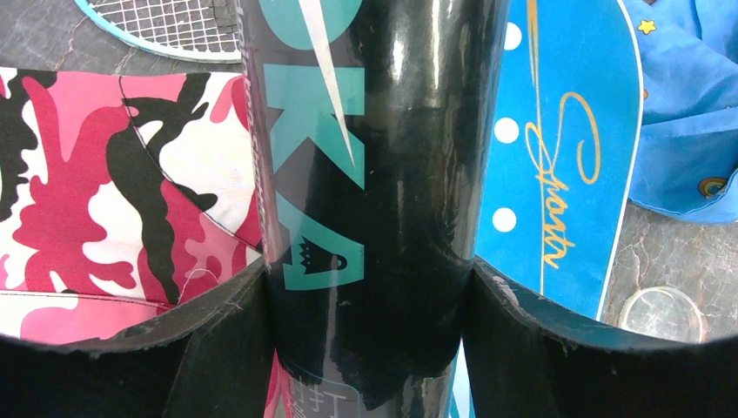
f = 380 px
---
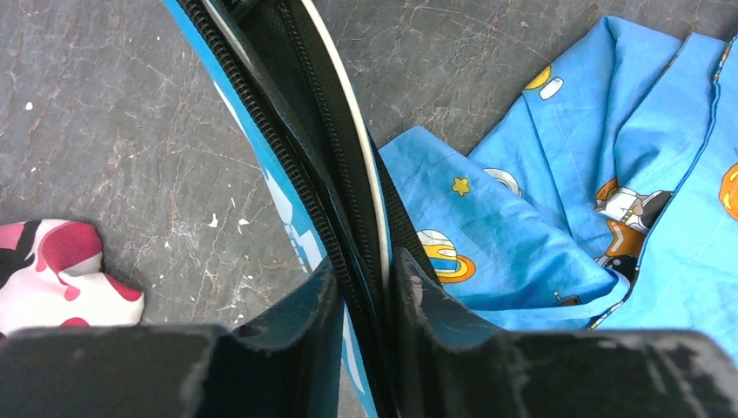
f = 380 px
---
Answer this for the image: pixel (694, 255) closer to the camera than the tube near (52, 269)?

Yes

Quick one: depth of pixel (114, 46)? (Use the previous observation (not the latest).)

26.9 centimeters

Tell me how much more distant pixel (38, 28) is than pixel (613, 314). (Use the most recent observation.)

10.8 centimeters

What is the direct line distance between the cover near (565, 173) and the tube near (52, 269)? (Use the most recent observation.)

37.8 centimeters

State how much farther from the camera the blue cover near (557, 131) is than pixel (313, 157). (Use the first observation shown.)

19.9 centimeters

